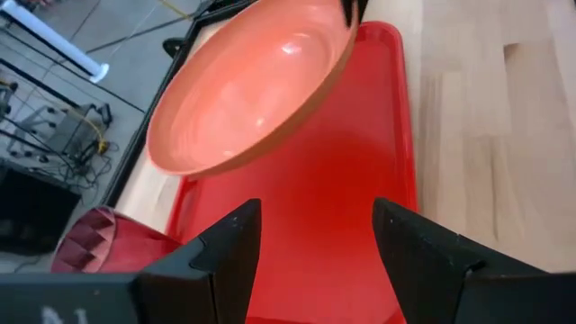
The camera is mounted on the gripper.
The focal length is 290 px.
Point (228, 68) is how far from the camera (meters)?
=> Roughly 0.367 meters.
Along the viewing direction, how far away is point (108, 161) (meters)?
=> Roughly 2.483 meters.
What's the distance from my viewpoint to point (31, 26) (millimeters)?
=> Roughly 2962 millimeters.
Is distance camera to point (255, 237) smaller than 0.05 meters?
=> No.
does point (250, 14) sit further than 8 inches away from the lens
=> Yes.
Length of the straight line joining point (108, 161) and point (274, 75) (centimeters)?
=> Roughly 265.1 centimeters.
